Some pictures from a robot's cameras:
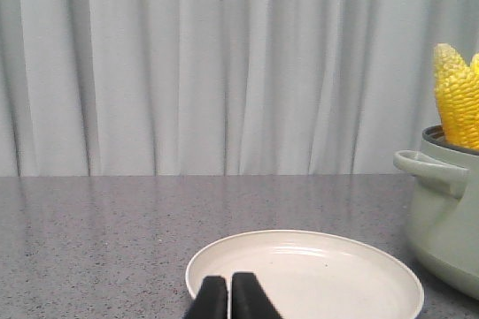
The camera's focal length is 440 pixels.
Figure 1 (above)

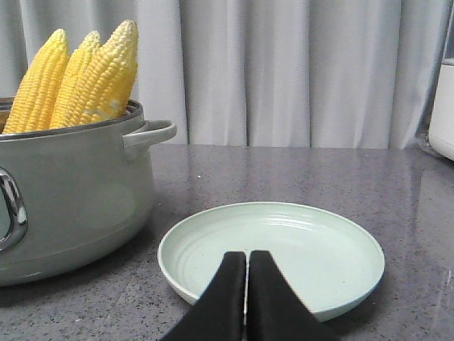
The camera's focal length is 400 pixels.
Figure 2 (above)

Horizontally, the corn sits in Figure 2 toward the left.
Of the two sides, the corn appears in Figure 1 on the right.
